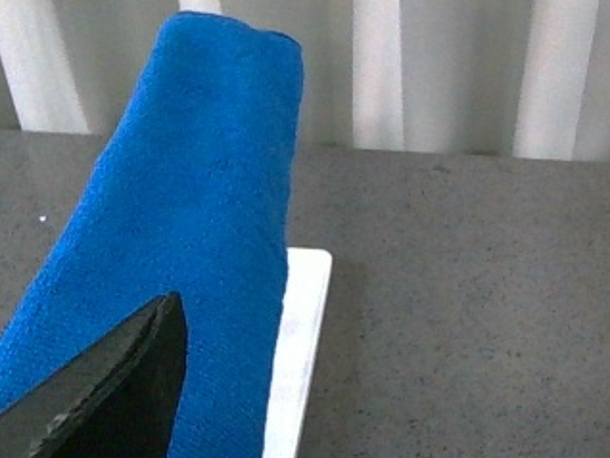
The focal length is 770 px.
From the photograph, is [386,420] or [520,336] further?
[520,336]

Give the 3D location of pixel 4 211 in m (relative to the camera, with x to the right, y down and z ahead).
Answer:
(-0.228, -0.015, 0.628)

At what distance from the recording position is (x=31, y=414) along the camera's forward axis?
0.082 m

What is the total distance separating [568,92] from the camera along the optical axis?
0.610 metres

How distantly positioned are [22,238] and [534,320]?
37.4 centimetres

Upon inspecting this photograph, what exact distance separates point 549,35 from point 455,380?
0.298 meters

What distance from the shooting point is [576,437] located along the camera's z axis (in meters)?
0.414

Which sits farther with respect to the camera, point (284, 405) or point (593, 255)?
point (593, 255)

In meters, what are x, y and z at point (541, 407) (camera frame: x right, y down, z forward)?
(0.136, 0.103, 0.434)

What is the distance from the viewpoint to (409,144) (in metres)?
0.665

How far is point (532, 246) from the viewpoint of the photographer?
559mm

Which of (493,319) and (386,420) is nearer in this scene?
(386,420)

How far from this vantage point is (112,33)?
683mm

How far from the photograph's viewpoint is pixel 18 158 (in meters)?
0.698

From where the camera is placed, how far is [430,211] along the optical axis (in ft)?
1.977

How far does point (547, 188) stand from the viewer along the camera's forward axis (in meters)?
0.624

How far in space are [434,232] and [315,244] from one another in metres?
0.091

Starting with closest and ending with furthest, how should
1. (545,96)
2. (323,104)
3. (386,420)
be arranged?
(386,420), (545,96), (323,104)

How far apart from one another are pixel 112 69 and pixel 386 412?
419 mm

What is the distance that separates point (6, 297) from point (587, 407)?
377mm

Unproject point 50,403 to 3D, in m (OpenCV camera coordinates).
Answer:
(-0.025, 0.017, 0.083)

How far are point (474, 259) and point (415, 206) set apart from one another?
0.084 metres

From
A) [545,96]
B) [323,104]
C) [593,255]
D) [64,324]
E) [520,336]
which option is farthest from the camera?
[323,104]
